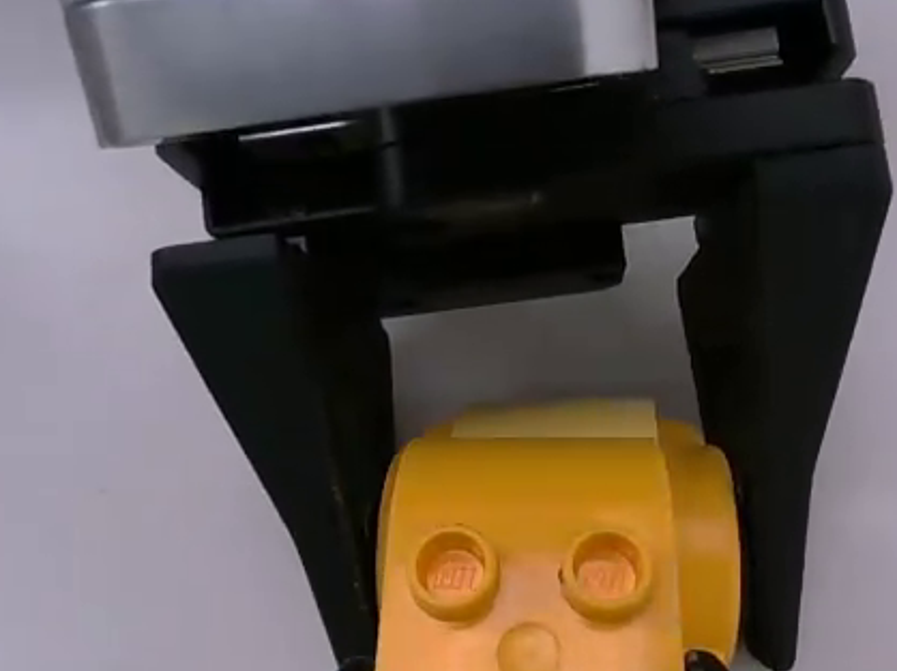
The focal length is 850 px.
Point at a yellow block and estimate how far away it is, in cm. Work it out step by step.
Location: (559, 556)
Edge pixels: (378, 645), (680, 663)
Size in pixels = √((680 - 378)² + (663 - 645)²) = 303 px
Actual size ≈ 3.2 cm
Depth = focal length · actual size / size in pixels = 850 · 3.2 / 303 = 9.0 cm
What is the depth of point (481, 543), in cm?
9.0
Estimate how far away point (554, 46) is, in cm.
7.2
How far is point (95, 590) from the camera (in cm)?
16.4
